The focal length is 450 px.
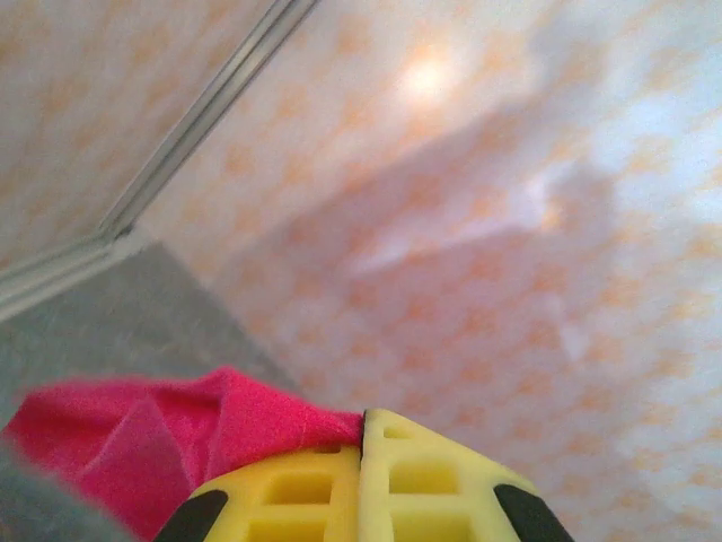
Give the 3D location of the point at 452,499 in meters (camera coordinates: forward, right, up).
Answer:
(0.060, 0.013, -0.031)

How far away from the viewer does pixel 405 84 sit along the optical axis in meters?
0.579

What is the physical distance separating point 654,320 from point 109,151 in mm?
768

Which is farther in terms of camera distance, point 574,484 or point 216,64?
point 574,484

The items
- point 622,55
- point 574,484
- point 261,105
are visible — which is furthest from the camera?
point 574,484

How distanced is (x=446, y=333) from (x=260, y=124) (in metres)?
0.428

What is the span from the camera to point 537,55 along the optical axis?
1.740ft

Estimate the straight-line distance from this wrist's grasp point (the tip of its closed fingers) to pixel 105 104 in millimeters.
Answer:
491

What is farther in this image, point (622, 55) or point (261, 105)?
point (261, 105)

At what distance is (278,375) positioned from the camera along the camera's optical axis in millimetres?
796

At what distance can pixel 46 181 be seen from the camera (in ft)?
1.631

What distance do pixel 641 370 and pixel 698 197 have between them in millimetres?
264

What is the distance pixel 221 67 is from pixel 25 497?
537 mm

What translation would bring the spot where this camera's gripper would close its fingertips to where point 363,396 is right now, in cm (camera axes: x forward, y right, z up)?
(70.4, 1.4, -18.9)

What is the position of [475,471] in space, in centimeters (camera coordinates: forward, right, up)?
(6.8, 1.8, -3.0)

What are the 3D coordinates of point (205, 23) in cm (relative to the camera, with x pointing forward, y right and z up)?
(46.6, -15.9, 26.4)

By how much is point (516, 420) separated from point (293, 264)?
0.454 meters

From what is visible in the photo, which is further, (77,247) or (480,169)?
(77,247)

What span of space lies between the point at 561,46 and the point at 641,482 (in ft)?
2.274

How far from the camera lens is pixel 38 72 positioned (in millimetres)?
348

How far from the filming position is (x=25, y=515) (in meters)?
0.431

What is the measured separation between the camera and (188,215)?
0.735 m

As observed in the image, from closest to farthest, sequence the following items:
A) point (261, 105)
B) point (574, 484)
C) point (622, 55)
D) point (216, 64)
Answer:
point (622, 55), point (216, 64), point (261, 105), point (574, 484)

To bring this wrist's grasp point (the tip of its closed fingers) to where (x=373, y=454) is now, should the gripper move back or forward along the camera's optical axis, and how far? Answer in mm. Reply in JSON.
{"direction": "back", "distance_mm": 20}

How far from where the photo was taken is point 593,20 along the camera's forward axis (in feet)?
1.653

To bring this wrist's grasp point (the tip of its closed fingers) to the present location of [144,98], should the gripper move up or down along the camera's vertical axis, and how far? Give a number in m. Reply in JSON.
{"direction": "up", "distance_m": 0.234}

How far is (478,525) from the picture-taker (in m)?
0.056
